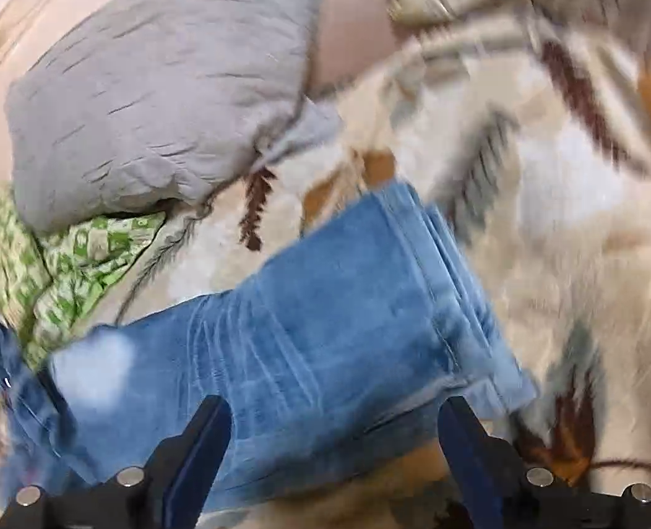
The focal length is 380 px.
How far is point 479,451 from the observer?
8.2cm

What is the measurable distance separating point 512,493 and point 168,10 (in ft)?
1.844

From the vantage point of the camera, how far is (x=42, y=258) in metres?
0.533

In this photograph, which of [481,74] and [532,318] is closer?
[532,318]

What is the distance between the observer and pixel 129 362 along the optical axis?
11.96 inches

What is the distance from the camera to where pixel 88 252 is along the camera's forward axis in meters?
0.501

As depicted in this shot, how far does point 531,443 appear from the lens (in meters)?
0.144

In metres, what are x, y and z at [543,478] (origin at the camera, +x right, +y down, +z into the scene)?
(0.050, 0.048, 0.067)

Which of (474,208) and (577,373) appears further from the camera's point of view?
(474,208)

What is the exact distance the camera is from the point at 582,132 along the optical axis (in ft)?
0.764

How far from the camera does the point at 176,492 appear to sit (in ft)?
0.229

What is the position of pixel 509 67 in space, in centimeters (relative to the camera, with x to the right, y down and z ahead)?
(18.8, -21.0, 32.5)

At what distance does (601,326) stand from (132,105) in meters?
0.509

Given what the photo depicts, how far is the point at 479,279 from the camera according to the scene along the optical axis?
8.75 inches

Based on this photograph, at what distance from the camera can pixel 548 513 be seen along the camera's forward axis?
5.6cm

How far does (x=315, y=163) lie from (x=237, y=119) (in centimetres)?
10.7

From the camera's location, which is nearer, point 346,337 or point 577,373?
point 577,373

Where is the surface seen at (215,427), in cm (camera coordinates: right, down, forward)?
(-3.2, 4.6, 9.8)

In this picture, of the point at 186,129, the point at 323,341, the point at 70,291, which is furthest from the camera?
the point at 70,291

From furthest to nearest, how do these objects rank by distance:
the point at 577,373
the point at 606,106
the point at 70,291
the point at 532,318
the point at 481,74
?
the point at 70,291, the point at 481,74, the point at 606,106, the point at 532,318, the point at 577,373

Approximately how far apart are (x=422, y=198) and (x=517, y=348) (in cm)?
14.7

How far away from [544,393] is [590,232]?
3.45 inches

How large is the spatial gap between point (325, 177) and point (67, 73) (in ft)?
1.531
